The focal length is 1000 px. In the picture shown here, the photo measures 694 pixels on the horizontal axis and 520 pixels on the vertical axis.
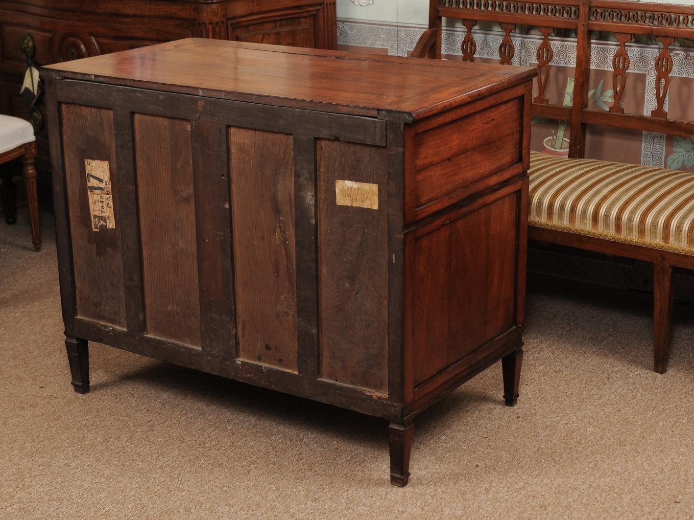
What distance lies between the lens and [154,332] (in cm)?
260

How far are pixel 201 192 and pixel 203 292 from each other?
0.26 meters

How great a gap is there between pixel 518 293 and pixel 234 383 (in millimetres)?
855

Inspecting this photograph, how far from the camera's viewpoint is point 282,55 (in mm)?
2705

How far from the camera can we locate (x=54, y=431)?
2.58 m

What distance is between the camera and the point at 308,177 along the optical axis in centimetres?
220

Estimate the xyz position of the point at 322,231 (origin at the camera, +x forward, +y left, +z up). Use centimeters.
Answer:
(223, 6, 6)

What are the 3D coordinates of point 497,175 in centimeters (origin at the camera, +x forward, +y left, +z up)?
(238, -36, 20)

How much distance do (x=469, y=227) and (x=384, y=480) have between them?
0.63 m

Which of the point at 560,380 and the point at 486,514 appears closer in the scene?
the point at 486,514

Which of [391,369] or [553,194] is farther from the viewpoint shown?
[553,194]

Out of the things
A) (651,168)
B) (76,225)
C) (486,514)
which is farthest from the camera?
(651,168)

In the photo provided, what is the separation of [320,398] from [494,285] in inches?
20.6

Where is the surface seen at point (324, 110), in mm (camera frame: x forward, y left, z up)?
(2130, 47, 321)

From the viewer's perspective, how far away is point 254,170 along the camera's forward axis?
7.50 feet

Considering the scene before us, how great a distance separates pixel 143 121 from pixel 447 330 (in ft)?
2.93

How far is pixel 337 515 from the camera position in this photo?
7.24ft

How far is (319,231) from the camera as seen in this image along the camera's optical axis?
2.24m

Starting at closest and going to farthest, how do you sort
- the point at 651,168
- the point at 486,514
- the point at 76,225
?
the point at 486,514 < the point at 76,225 < the point at 651,168

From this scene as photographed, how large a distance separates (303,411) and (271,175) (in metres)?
0.74

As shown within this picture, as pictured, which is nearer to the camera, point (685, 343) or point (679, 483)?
point (679, 483)

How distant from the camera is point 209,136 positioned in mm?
2321

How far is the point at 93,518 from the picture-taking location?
2.20 meters
